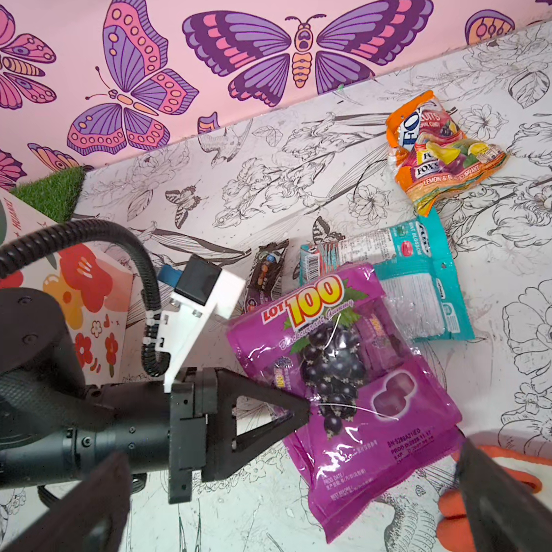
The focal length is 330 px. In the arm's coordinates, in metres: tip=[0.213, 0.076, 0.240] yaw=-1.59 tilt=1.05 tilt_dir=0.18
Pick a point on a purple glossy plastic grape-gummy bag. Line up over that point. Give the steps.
Purple glossy plastic grape-gummy bag: pixel (346, 381)
Where the gripper would land: (378, 490)
Gap right in the image ≈ -0.010 m
Gap up in the image ≈ 0.064 m
Image right, in the arm's axes = (cos(yaw), sin(yaw)) = (cos(-1.59), sin(-1.59)) = (-0.019, -1.000)
Image up, in the arm's axes = (-sin(yaw), cos(yaw)) = (1.000, -0.019)
Move = gap right × image right + gap up × image up = -0.010 × (-0.019, -1.000) + 0.064 × (1.000, -0.019) = (0.064, 0.009) m
New position = tip + move = (0.213, 0.076) + (0.064, 0.009) = (0.277, 0.085) m
Distance to move = √(0.064² + 0.009²) = 0.065 m
Lined up already (within 0.02 m)? 0.065 ≥ 0.02, so no
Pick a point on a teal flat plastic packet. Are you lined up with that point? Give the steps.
Teal flat plastic packet: pixel (418, 284)
Where the gripper would land: (378, 490)
Gap right in the image ≈ 0.056 m
Gap up in the image ≈ 0.165 m
Image right, in the arm's axes = (cos(yaw), sin(yaw)) = (cos(-1.59), sin(-1.59)) = (-0.019, -1.000)
Image up, in the arm's axes = (-sin(yaw), cos(yaw)) = (1.000, -0.019)
Move = gap right × image right + gap up × image up = 0.056 × (-0.019, -1.000) + 0.165 × (1.000, -0.019) = (0.164, -0.059) m
New position = tip + move = (0.213, 0.076) + (0.164, -0.059) = (0.377, 0.017) m
Distance to move = √(0.164² + (-0.059)²) = 0.174 m
Lined up (within 0.02 m)? 0.174 ≥ 0.02, so no
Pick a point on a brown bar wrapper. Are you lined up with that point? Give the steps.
Brown bar wrapper: pixel (264, 274)
Where the gripper would land: (378, 490)
Gap right in the image ≈ -0.108 m
Gap up in the image ≈ 0.205 m
Image right, in the arm's axes = (cos(yaw), sin(yaw)) = (cos(-1.59), sin(-1.59)) = (-0.019, -1.000)
Image up, in the arm's axes = (-sin(yaw), cos(yaw)) = (1.000, -0.019)
Move = gap right × image right + gap up × image up = -0.108 × (-0.019, -1.000) + 0.205 × (1.000, -0.019) = (0.207, 0.104) m
New position = tip + move = (0.213, 0.076) + (0.207, 0.104) = (0.420, 0.180) m
Distance to move = √(0.207² + 0.104²) = 0.232 m
Lined up (within 0.02 m)? 0.232 ≥ 0.02, so no
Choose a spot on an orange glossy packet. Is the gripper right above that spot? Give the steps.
Orange glossy packet: pixel (443, 151)
Where the gripper would land: (378, 490)
Gap right in the image ≈ 0.111 m
Gap up in the image ≈ 0.312 m
Image right, in the arm's axes = (cos(yaw), sin(yaw)) = (cos(-1.59), sin(-1.59)) = (-0.019, -1.000)
Image up, in the arm's axes = (-sin(yaw), cos(yaw)) = (1.000, -0.019)
Move = gap right × image right + gap up × image up = 0.111 × (-0.019, -1.000) + 0.312 × (1.000, -0.019) = (0.310, -0.117) m
New position = tip + move = (0.213, 0.076) + (0.310, -0.117) = (0.523, -0.041) m
Distance to move = √(0.310² + (-0.117)²) = 0.331 m
Lined up (within 0.02 m)? 0.331 ≥ 0.02, so no
